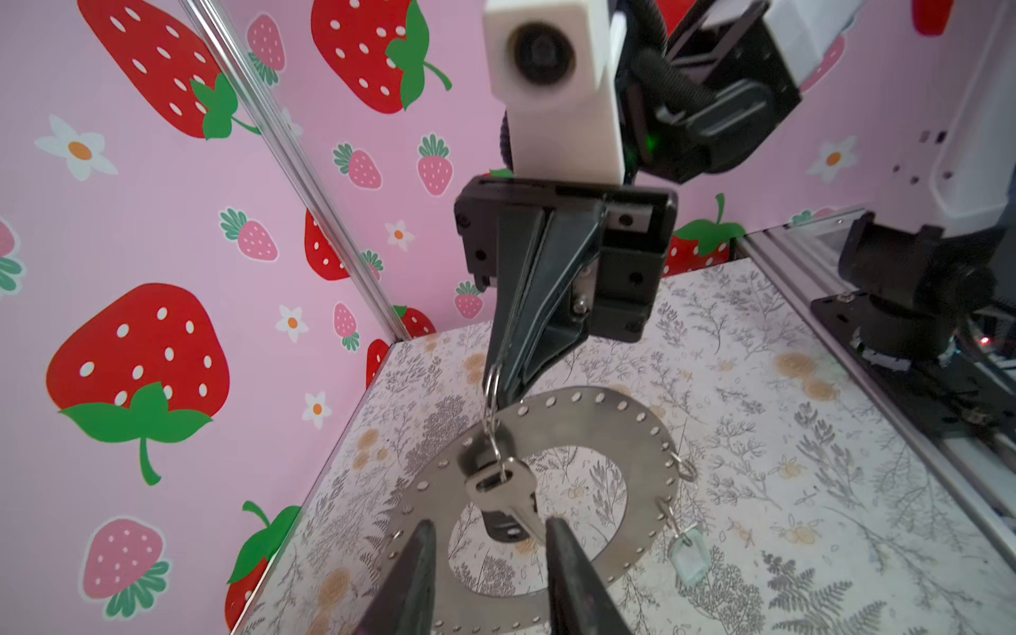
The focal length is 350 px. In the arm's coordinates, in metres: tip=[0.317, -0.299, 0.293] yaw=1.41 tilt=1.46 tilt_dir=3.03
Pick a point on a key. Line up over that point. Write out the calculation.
Key: at (503, 487)
Going straight down, the gripper lands: below the picture
Offset right in the picture: about -0.002 m
Offset up in the picture: about 0.023 m
Picture right, in the arm's axes = (cos(yaw), sin(yaw)) = (cos(1.41), sin(1.41)) = (0.160, 0.987)
Picture up, in the arm's axes = (-sin(yaw), cos(yaw)) = (-0.987, 0.160)
Move = offset right * picture right + offset up * picture up = -0.002 * (0.160, 0.987) + 0.023 * (-0.987, 0.160) = (-0.023, 0.002) m
New position = tip + move = (0.317, -0.299) + (-0.023, 0.002) = (0.294, -0.297) m
Length of the move = sqrt((-0.023)^2 + 0.002^2) = 0.023 m
Already lined up (within 0.02 m)? 0.023 >= 0.02, so no
